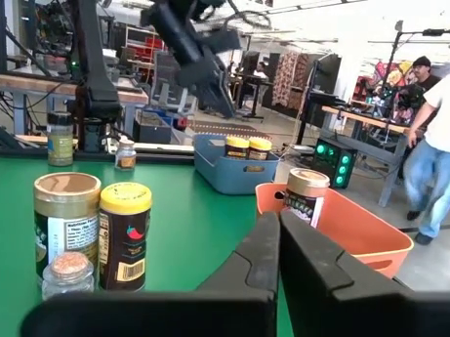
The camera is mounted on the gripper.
1. Which side of the image should the jar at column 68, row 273 move toward to become horizontally centred?
Options: right | left
right
2. Compare the dark label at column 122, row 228 and the orange bin at column 363, row 233: which one is farther from the gripper's fingertips?
Options: the orange bin | the dark label
the orange bin
3. Left or right: which way does the tan lid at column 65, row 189 travel to reach the orange bin at column 363, row 233 in this shot?
Options: left | right
right
4. Is the jar a place that the orange bin at column 363, row 233 reaches by moving closer to the camera or farther from the camera?
Options: closer | farther
closer
5. In terms of distance from the camera, is the orange bin at column 363, row 233 closer or farther than the tan lid?
Options: closer | farther
farther
